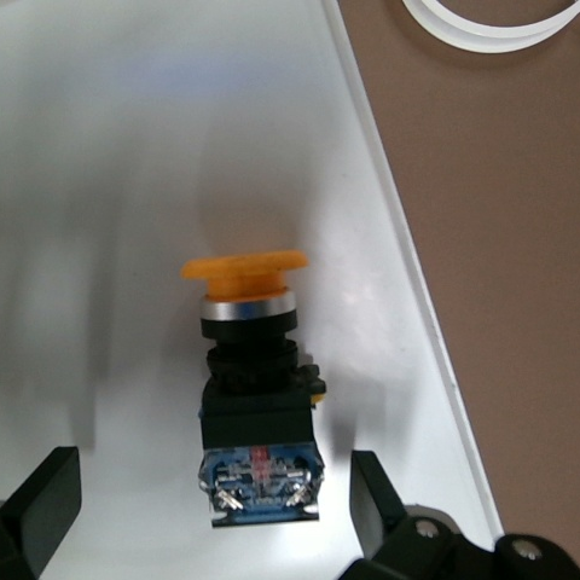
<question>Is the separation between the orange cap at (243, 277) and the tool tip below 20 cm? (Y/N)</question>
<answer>Y.</answer>
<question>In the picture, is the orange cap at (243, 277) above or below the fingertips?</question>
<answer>Above.</answer>
